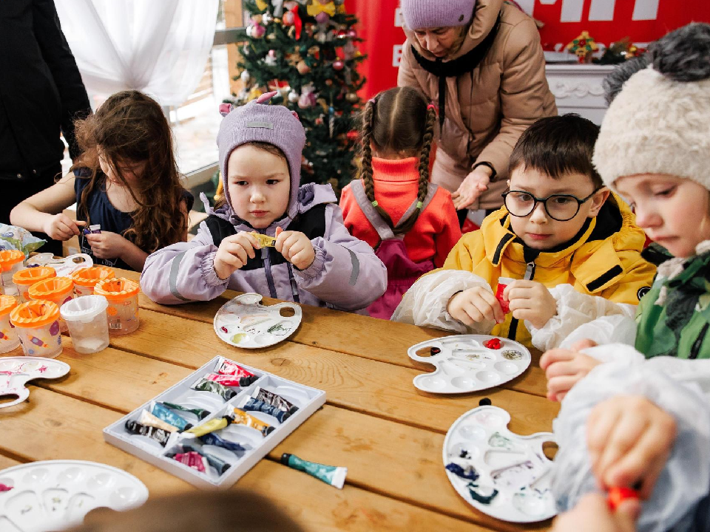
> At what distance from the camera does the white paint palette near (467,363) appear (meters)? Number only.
1.470
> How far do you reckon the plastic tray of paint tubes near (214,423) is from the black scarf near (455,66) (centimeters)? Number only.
147.9
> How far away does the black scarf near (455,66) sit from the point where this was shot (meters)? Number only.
2.396
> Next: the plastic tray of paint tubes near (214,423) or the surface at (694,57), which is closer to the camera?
surface at (694,57)
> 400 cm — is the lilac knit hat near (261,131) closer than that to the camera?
Yes
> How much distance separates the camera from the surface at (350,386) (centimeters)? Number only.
142.1
